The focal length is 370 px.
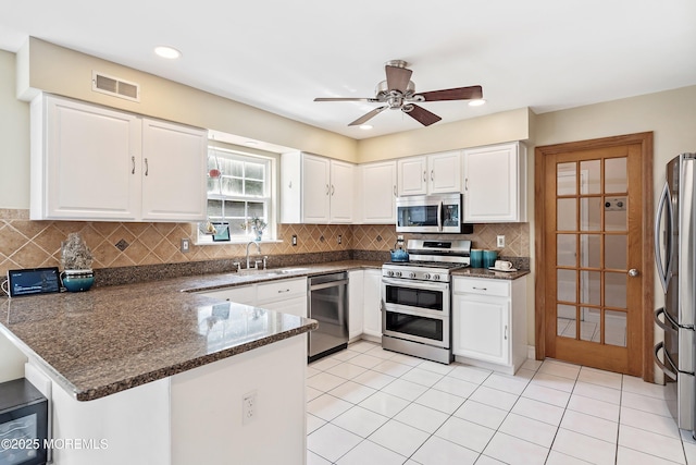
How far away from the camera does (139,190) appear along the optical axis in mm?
2629

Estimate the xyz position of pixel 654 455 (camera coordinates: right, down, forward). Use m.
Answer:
(1.78, 1.30, 2.13)

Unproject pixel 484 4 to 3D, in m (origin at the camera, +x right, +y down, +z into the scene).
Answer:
(0.70, -1.16, 1.87)

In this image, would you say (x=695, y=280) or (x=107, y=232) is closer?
(x=695, y=280)

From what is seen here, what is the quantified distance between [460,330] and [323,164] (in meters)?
2.31

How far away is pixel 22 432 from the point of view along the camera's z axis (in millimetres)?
1796

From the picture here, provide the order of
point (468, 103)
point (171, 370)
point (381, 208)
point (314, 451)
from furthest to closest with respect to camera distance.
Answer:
1. point (381, 208)
2. point (468, 103)
3. point (314, 451)
4. point (171, 370)

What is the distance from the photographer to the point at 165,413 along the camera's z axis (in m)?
1.17

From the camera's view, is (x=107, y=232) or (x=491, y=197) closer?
(x=107, y=232)

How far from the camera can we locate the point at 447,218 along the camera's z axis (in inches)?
155

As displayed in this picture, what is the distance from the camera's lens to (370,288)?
4184 millimetres

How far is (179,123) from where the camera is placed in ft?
9.39

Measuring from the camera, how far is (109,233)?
9.07 ft

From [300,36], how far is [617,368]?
3.84 meters

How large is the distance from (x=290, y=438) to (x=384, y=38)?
2.19 m

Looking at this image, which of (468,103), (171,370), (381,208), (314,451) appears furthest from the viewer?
(381,208)

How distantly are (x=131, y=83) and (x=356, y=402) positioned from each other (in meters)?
2.85

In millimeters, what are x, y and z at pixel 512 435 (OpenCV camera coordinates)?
(1061, 1302, 2355)

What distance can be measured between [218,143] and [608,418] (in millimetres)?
3916

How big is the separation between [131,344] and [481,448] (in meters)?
2.04

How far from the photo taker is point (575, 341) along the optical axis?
3.57 metres

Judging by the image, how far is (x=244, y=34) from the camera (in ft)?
7.10

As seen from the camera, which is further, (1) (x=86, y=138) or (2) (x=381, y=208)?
(2) (x=381, y=208)
